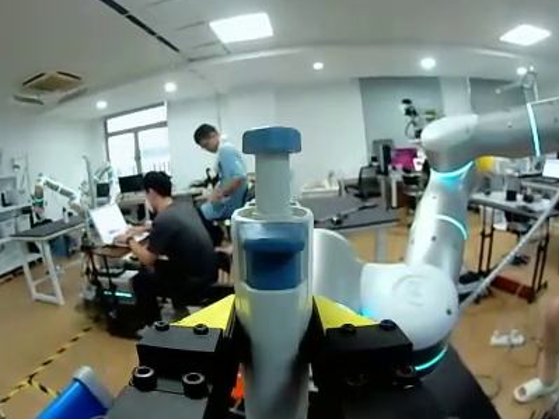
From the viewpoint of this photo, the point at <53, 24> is 1.6 m away.
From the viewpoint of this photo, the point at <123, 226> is 2.1 m away.
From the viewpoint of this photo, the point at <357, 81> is 5.0 m away.
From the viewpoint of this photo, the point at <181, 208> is 1.8 m away.
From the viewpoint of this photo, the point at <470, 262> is 2.6 m away.
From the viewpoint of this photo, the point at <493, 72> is 4.2 m away.
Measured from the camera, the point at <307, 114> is 5.2 m away.
